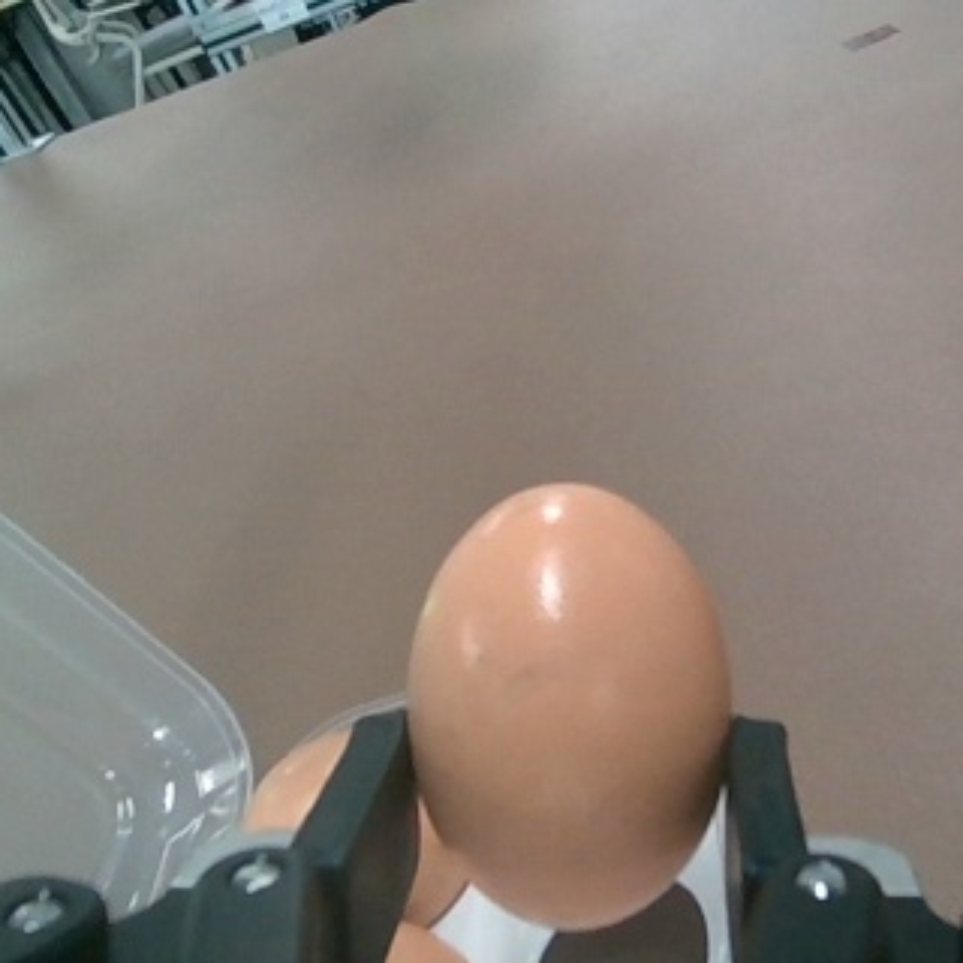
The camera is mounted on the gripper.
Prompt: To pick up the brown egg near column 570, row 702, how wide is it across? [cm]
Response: 4.1 cm

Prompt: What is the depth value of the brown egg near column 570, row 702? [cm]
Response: 13.8 cm

